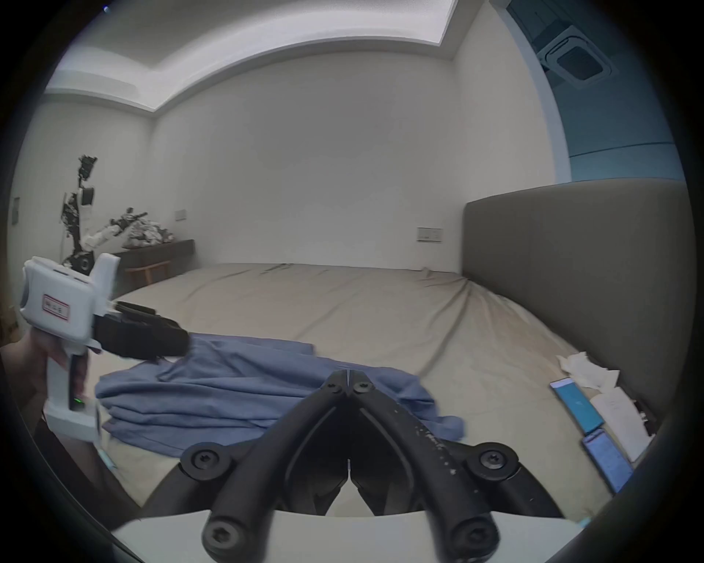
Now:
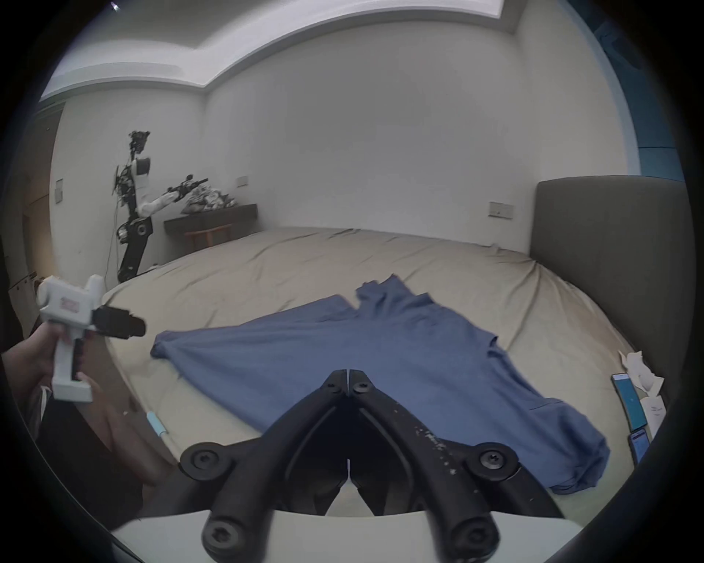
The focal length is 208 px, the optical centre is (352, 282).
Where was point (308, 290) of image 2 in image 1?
[230, 331]
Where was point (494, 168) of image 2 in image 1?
[421, 195]
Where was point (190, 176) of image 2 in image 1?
[130, 209]
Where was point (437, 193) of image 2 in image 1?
[366, 223]
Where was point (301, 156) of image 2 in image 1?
[236, 191]
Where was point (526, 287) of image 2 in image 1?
[452, 307]
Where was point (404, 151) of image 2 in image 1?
[333, 184]
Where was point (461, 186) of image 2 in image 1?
[389, 215]
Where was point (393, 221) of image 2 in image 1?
[324, 254]
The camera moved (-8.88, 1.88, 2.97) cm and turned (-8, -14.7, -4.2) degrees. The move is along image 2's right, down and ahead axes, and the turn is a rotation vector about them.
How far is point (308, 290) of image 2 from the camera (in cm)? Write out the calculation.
In image 1: (230, 331)
Lens distortion: too large to triangulate
Depth: about 58.1 cm
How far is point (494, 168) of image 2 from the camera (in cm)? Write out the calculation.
In image 1: (421, 195)
Lens distortion: too large to triangulate
Depth: about 100.2 cm
